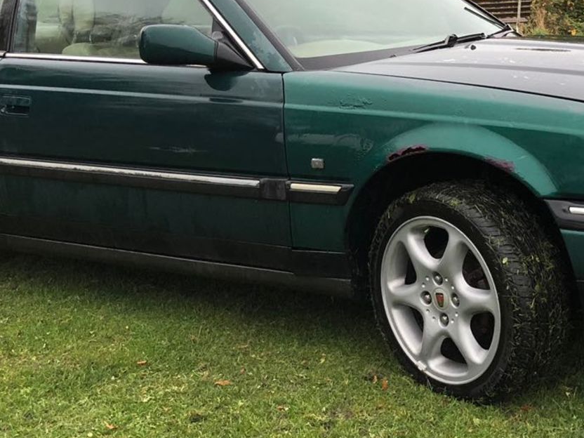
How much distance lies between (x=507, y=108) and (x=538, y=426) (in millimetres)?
993

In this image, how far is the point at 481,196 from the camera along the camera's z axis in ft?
10.6

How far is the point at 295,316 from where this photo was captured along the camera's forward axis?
4293 millimetres

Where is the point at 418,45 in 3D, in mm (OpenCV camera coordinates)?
(494, -673, 3948)

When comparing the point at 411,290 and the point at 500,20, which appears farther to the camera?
the point at 500,20

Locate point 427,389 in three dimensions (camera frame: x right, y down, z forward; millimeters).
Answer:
(460, 575, 3446)

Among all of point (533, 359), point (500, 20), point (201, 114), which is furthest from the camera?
point (500, 20)

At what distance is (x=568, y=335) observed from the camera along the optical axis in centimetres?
330

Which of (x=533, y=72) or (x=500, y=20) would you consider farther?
(x=500, y=20)

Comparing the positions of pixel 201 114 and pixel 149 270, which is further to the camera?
pixel 149 270

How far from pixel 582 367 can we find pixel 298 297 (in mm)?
1396

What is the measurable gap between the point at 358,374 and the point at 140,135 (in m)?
1.24

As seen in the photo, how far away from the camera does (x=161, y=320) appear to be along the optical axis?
4.32 m

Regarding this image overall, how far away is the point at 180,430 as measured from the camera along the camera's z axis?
3287mm

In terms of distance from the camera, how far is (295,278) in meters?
3.77

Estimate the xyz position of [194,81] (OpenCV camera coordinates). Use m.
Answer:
(-0.36, -0.51, 3.80)

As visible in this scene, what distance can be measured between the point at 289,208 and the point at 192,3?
924mm

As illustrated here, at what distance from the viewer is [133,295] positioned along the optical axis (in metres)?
4.67

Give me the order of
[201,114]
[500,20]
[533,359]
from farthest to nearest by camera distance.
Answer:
[500,20] > [201,114] > [533,359]

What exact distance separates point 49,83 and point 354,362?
5.62ft

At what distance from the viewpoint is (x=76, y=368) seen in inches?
152

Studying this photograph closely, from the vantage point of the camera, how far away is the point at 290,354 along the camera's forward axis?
3.88 m

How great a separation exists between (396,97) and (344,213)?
1.44 ft
